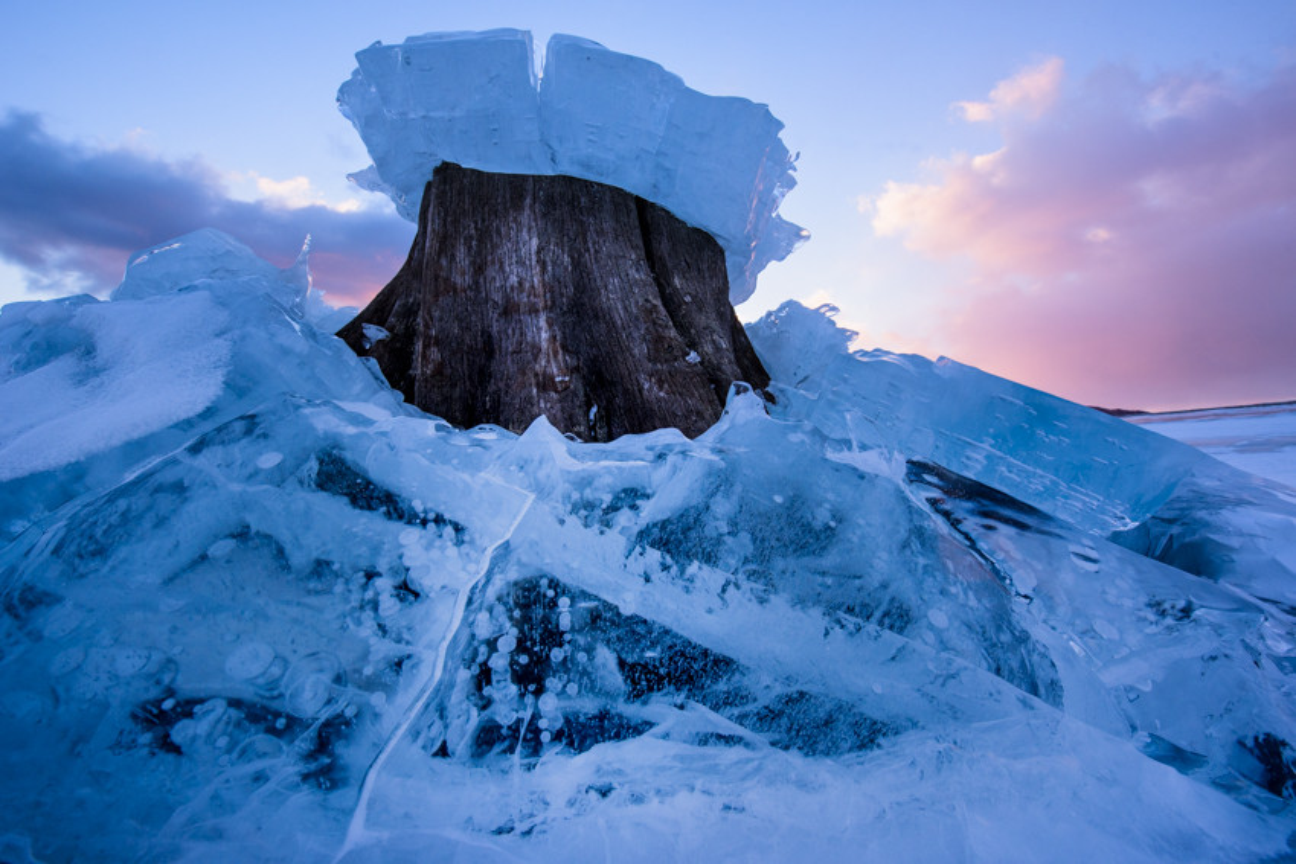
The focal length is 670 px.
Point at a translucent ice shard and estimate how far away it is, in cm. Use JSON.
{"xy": [572, 131], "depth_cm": 112.3}
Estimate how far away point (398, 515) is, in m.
0.665
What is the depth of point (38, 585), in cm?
57.1
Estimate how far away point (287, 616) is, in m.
0.604
